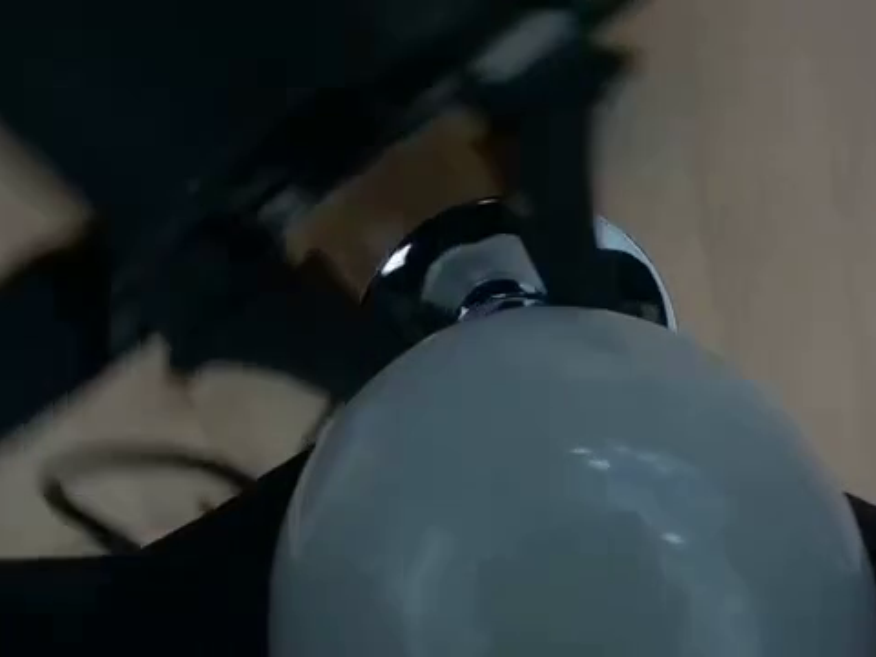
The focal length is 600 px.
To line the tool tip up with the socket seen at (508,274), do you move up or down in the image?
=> up
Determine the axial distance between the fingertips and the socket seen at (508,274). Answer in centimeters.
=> 5.7
